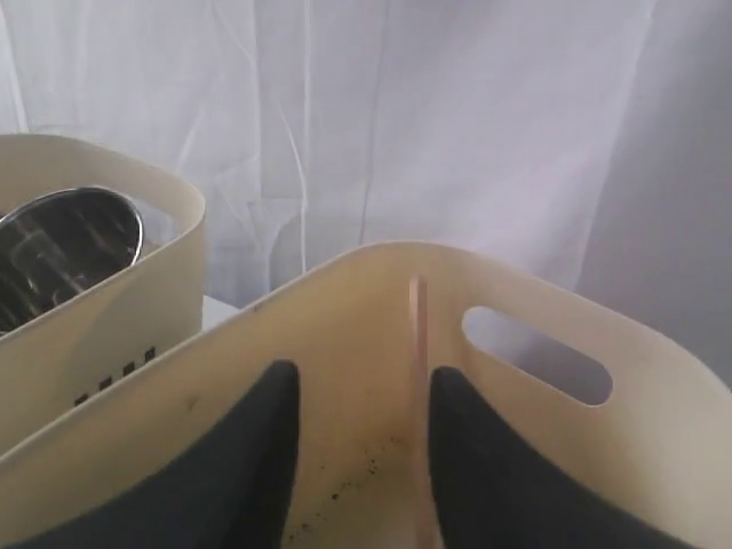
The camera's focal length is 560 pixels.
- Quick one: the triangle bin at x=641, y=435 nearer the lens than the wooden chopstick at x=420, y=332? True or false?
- true
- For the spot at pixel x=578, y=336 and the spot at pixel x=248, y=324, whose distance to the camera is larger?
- The spot at pixel x=578, y=336 is farther.
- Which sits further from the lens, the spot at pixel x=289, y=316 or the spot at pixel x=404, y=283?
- I think the spot at pixel x=404, y=283.
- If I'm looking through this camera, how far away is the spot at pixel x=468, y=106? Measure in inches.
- Maybe 13.8 inches.
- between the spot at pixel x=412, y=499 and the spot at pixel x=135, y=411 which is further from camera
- The spot at pixel x=412, y=499 is deeper.
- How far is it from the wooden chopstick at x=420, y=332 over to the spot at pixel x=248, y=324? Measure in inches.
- Around 4.6 inches.
